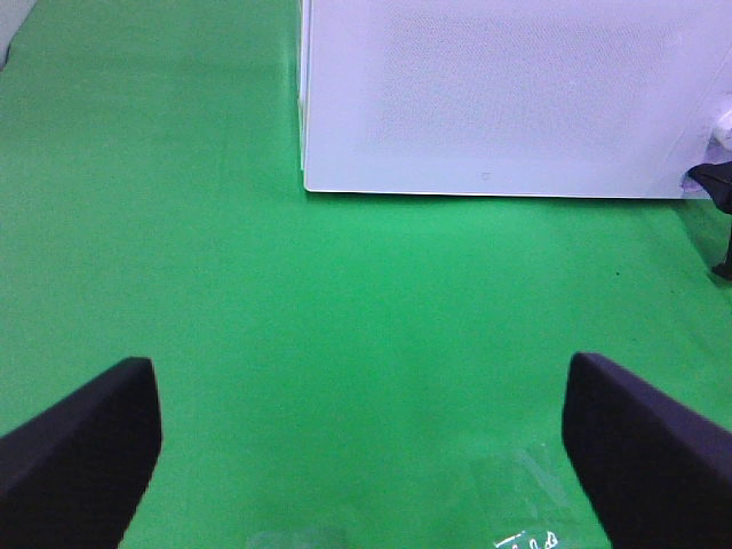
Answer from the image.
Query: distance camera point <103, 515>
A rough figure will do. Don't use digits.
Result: Ten centimetres.
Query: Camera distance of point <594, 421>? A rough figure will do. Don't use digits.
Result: Eleven centimetres.
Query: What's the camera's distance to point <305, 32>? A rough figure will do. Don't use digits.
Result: Forty-four centimetres.
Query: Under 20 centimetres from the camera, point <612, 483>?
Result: Yes.
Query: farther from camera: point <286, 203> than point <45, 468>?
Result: Yes.
